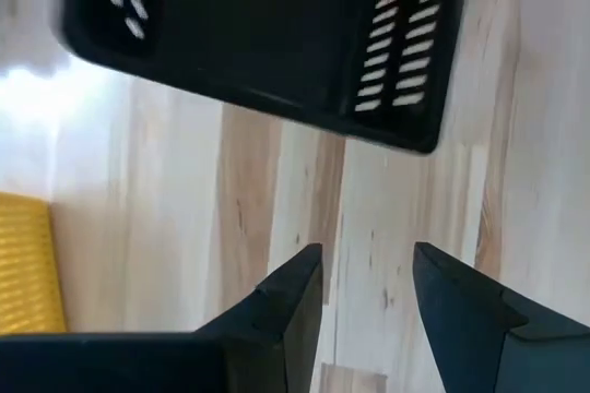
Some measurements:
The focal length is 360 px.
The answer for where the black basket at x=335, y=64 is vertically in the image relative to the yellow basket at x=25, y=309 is up.
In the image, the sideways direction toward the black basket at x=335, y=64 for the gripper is left.
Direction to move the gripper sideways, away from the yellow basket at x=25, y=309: right.
